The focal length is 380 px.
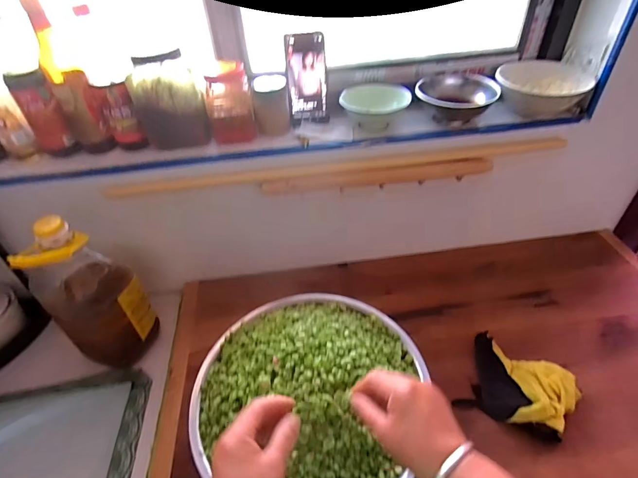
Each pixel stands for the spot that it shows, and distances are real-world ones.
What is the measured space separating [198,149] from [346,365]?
476 mm

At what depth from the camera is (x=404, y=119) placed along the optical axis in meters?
0.72

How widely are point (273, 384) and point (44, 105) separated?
1.939 feet

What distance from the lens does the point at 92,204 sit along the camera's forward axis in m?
0.74

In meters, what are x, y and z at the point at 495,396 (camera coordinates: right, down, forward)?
(0.288, 0.257, 0.625)

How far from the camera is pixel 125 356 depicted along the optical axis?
0.73m

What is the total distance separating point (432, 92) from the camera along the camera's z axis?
73.8 centimetres

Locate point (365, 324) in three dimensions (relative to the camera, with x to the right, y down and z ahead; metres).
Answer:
(0.074, 0.137, 0.613)

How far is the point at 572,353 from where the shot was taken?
685 mm

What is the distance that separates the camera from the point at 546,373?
24.32 inches

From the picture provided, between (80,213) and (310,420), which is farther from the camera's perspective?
(80,213)

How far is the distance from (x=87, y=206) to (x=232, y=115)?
332mm

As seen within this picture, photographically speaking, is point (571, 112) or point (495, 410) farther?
point (571, 112)

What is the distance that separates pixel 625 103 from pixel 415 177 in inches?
16.48

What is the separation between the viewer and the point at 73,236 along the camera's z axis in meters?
0.61

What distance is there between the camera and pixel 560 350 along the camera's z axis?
68.5 centimetres

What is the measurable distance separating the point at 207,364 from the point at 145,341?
0.733 feet

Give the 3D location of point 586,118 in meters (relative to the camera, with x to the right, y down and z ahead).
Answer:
(0.504, -0.227, 0.723)

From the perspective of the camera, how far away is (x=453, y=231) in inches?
30.75

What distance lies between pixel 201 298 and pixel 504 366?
607 millimetres

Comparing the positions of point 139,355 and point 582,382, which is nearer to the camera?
point 582,382

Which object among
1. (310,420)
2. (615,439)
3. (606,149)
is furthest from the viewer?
(606,149)

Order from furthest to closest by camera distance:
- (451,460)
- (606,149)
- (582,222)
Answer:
(582,222)
(606,149)
(451,460)
